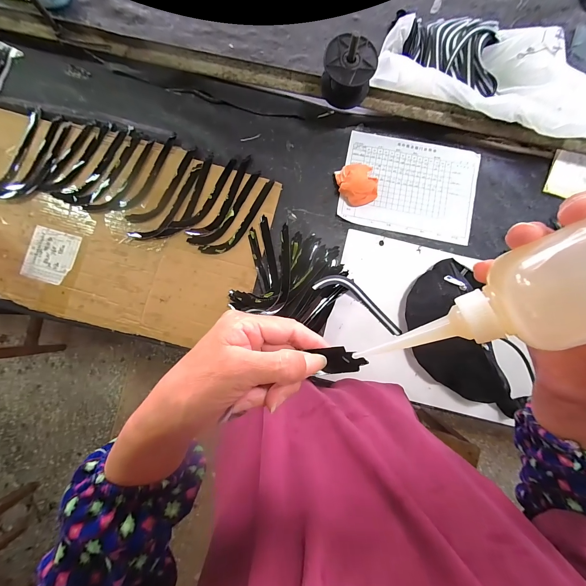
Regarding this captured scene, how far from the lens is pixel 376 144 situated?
59.6 cm

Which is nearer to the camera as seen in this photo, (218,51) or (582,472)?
(582,472)

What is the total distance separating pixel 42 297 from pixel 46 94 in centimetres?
46.4

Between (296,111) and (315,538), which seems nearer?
(315,538)

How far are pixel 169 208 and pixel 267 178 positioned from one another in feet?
0.73

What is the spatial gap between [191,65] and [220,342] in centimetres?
66.5

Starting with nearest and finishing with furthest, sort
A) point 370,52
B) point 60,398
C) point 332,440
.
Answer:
point 332,440, point 370,52, point 60,398

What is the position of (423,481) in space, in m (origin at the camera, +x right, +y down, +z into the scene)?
(0.110, 0.159, 0.224)

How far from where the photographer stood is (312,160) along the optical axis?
59.6 centimetres

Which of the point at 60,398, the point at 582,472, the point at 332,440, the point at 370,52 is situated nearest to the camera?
the point at 582,472

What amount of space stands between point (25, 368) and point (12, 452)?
45.0cm

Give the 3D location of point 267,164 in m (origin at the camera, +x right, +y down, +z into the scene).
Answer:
(-0.056, -0.284, 0.586)

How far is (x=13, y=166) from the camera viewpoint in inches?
23.39

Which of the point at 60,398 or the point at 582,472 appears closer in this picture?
the point at 582,472

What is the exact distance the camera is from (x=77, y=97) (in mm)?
606

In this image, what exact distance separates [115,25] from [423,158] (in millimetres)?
783

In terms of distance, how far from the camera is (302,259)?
55.2cm

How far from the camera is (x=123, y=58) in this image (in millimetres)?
578

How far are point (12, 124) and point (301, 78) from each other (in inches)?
25.46

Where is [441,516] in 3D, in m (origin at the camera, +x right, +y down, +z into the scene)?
(0.107, 0.161, 0.191)

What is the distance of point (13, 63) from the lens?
2.039 ft

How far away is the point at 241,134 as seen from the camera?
59.6cm

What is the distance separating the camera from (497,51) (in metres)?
0.59
